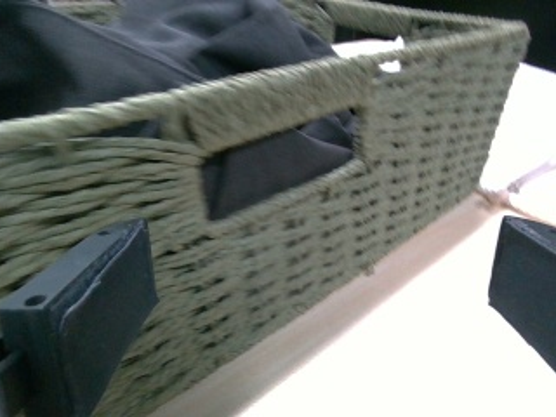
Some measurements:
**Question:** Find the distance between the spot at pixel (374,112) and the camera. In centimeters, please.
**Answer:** ~17.0 centimeters

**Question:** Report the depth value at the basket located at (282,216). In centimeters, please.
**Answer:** ~16.0 centimeters

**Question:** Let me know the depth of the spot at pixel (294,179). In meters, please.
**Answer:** ~0.158 meters

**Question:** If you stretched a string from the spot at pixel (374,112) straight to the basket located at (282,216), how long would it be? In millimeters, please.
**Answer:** ~64 millimeters

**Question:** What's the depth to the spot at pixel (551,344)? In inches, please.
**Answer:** ~2.9 inches

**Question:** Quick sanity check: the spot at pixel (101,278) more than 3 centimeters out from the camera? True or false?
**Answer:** true

